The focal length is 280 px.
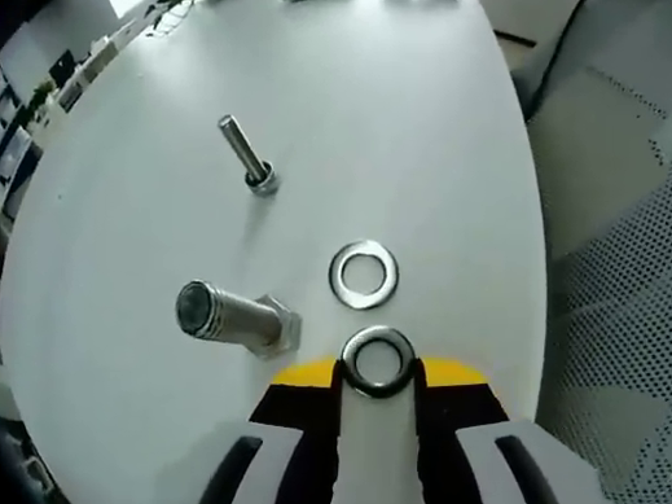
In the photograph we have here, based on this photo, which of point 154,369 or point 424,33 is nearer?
point 154,369

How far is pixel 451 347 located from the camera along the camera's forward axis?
0.408ft

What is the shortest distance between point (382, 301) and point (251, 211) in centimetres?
9.9

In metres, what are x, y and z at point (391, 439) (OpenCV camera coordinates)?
(0.025, 0.096, 0.113)

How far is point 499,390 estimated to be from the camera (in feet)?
0.36

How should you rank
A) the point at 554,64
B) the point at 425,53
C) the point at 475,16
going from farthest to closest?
the point at 475,16 → the point at 425,53 → the point at 554,64

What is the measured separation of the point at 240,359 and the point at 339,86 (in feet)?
0.71

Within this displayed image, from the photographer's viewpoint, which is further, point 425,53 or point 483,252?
point 425,53

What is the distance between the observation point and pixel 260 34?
11.05 inches

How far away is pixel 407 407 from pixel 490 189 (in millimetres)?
137

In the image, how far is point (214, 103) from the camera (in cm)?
22.8

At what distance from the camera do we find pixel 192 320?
7.9cm

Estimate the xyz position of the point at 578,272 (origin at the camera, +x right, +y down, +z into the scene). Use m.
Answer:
(0.153, 0.017, 0.124)

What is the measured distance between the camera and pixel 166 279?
0.545 feet

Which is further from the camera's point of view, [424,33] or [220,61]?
[220,61]

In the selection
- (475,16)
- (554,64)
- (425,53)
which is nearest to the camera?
(554,64)

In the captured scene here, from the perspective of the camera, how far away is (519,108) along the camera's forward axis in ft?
0.55

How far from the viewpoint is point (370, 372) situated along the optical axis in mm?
127

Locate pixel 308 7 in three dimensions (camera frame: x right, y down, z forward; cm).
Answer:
(-6.0, -38.1, 30.2)

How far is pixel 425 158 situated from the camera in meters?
0.16

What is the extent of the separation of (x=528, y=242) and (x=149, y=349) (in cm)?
25.8

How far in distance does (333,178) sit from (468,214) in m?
0.09

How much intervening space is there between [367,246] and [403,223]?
25mm
